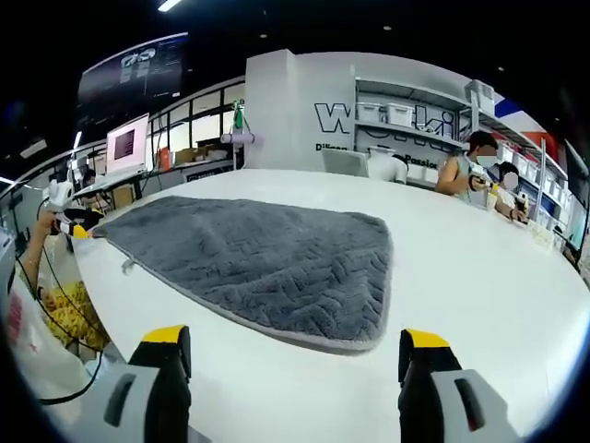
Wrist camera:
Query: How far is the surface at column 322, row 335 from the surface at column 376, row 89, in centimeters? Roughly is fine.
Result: 273 centimeters
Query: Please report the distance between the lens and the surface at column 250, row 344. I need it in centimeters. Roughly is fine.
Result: 14 centimeters
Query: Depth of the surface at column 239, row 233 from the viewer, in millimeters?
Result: 314 millimeters
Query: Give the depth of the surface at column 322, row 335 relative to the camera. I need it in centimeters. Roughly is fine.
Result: 15 centimeters
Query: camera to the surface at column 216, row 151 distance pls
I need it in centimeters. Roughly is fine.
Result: 252 centimeters
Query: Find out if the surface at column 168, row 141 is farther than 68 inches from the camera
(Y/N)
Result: Y
